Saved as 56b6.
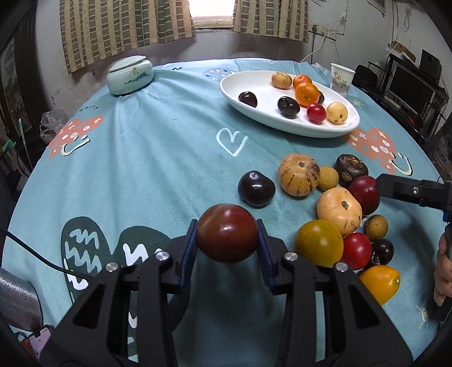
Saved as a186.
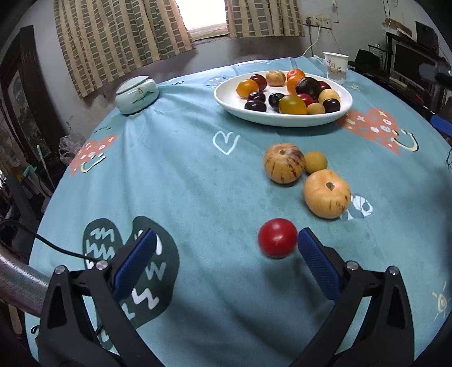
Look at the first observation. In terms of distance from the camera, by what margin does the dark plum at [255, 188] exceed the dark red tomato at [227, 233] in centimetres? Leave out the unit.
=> 5.3
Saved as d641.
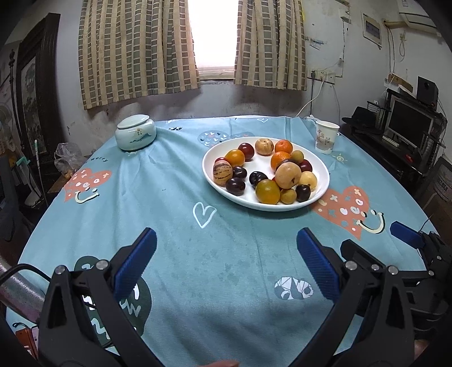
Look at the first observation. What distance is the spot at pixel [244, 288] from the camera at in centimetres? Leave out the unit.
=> 10.6
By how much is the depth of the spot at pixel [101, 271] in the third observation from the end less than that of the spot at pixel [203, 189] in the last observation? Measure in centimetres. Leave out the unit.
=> 25.9
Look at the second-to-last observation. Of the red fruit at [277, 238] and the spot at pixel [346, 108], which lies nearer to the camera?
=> red fruit at [277, 238]
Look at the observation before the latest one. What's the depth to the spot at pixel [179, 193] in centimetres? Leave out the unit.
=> 18.5
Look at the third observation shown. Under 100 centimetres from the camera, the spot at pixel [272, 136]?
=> Yep.
